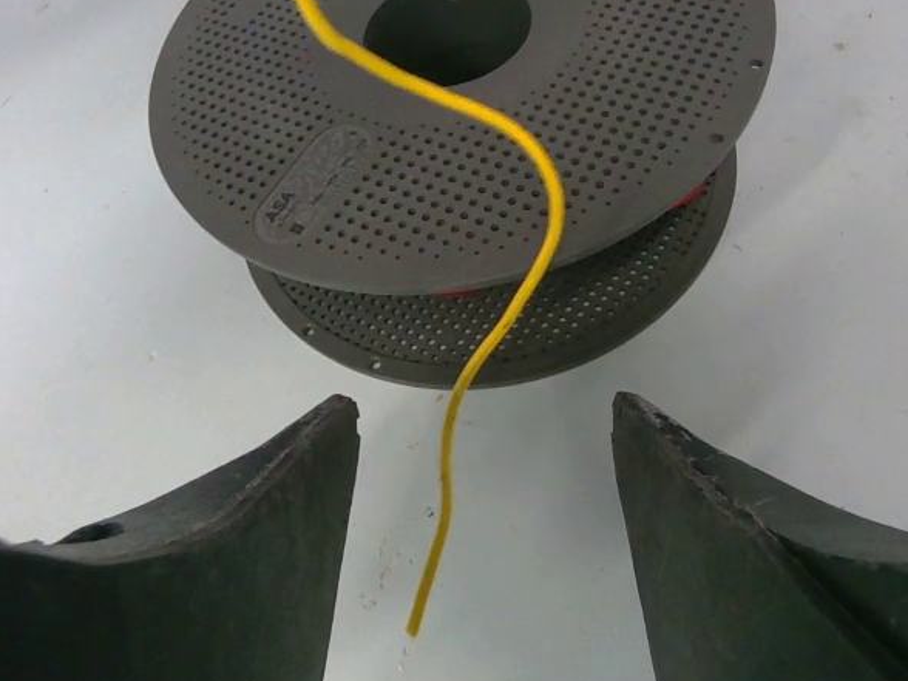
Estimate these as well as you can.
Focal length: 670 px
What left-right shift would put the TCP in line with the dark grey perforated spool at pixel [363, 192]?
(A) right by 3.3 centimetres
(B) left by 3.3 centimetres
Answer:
(B) left by 3.3 centimetres
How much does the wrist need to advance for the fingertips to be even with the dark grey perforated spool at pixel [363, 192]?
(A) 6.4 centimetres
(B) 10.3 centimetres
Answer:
(A) 6.4 centimetres
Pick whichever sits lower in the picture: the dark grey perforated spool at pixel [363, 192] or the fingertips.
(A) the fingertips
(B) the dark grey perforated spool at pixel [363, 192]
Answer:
(A) the fingertips
